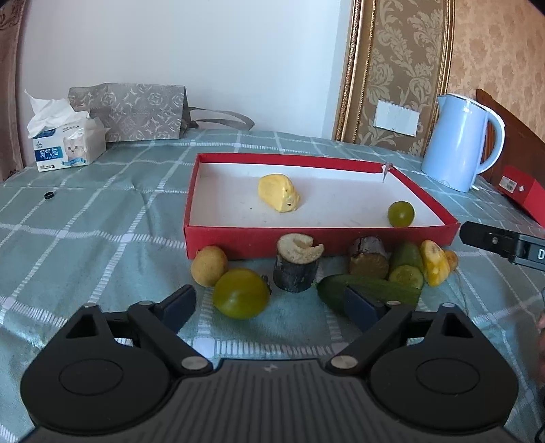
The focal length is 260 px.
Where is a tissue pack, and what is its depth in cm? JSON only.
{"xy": [76, 143], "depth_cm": 33.3}
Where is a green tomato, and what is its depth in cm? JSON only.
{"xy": [402, 211], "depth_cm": 27.9}
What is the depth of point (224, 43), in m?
0.63
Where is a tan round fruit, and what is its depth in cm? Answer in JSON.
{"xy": [208, 265], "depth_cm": 17.6}
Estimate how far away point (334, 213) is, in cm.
30.4
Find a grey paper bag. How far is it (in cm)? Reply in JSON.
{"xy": [139, 111], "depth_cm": 45.0}
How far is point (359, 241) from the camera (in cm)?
21.4
